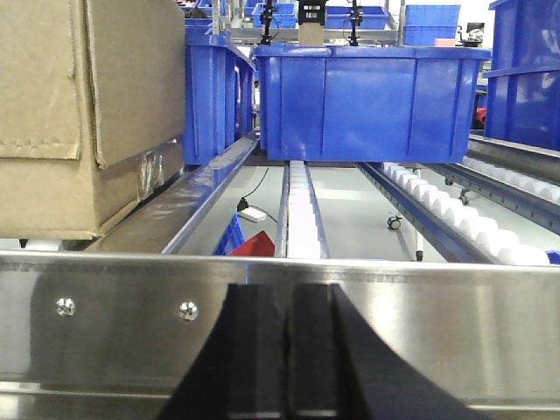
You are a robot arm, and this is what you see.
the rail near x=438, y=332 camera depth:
22.2cm
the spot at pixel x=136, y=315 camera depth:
22.5cm
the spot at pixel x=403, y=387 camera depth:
7.1cm
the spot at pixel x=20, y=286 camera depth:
22.4cm
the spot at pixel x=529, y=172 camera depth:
70.7cm
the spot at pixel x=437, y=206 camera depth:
46.4cm
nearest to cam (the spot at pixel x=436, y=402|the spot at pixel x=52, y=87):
The spot at pixel x=436, y=402
